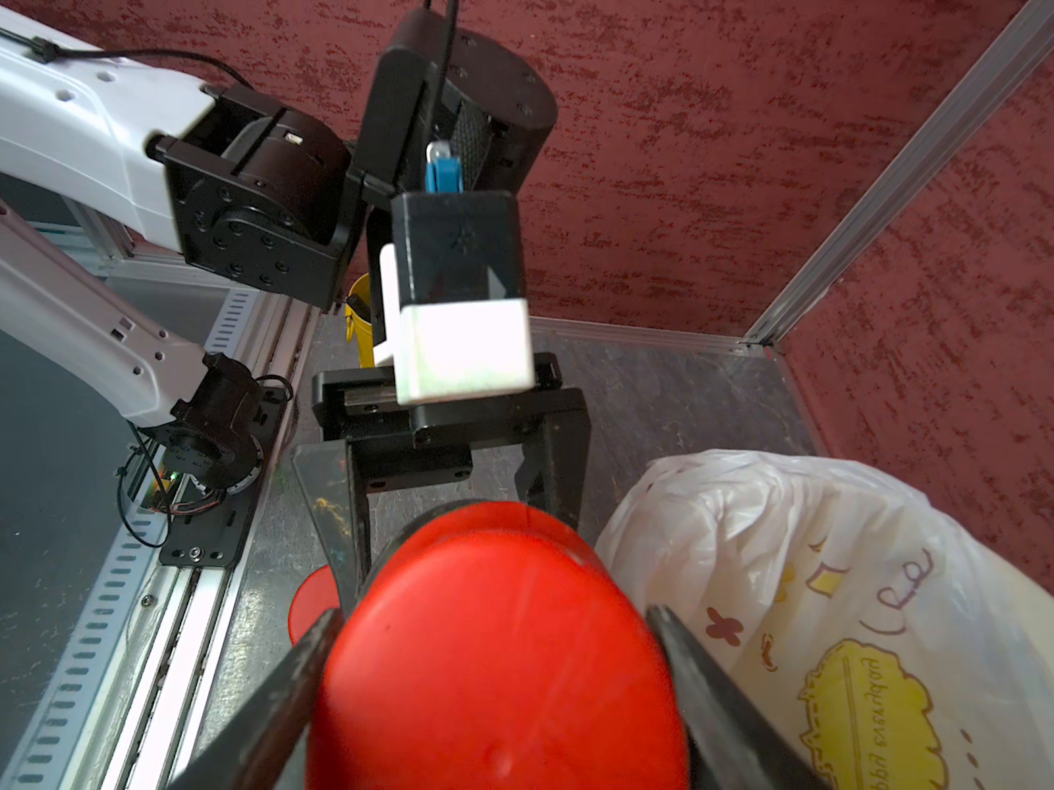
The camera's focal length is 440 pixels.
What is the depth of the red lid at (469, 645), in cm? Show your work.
True size: about 5.6 cm
Edges: (334, 645), (658, 645)
Size in pixels = 658 - 334 = 324 px
Distance from the camera = focal length * true size / size in pixels = 440 * 5.6 / 324 = 7.6 cm
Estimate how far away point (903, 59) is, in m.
0.46
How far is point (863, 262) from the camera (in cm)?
60.7
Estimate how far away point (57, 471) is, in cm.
46.2
